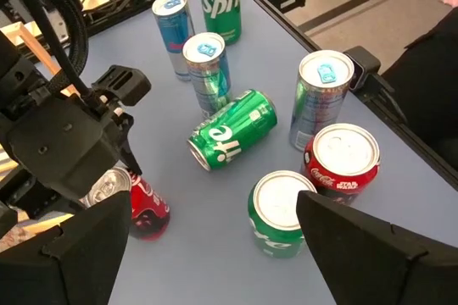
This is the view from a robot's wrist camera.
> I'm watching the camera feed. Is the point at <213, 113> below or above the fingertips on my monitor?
above
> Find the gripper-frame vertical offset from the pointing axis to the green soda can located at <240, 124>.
3.0 cm down
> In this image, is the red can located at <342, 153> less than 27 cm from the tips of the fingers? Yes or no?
yes
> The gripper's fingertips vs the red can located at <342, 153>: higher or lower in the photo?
lower
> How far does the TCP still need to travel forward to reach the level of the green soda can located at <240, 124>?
25.6 cm
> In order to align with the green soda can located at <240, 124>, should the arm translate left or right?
right
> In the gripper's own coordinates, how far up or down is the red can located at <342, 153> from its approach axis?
3.0 cm down
